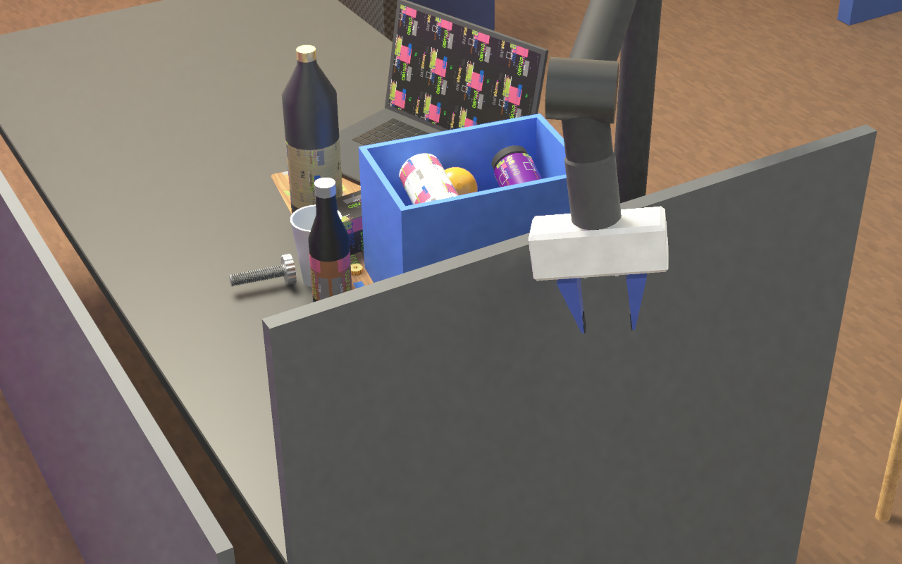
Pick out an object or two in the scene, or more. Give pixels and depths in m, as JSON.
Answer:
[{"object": "gear", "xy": [356, 269], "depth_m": 2.189}]

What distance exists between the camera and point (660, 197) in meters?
1.62

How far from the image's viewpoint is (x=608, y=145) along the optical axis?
4.639 feet

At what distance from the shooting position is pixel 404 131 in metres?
2.57

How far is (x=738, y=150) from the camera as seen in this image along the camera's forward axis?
392.8 centimetres

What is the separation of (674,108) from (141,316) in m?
2.41

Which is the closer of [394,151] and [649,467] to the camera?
[649,467]

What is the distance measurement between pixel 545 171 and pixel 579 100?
2.624ft

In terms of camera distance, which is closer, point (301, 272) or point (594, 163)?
point (594, 163)

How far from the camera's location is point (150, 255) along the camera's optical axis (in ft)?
7.37

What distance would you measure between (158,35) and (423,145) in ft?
3.55

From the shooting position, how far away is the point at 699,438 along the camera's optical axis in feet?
6.21

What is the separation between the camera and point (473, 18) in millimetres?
4121

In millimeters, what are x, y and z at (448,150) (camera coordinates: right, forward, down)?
(-4, 2135, -204)

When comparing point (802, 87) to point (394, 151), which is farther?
point (802, 87)

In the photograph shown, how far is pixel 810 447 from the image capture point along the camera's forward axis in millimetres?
2047

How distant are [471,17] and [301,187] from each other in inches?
78.22

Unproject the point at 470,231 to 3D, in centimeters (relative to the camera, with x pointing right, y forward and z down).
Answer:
(2.8, 199.3, -7.3)
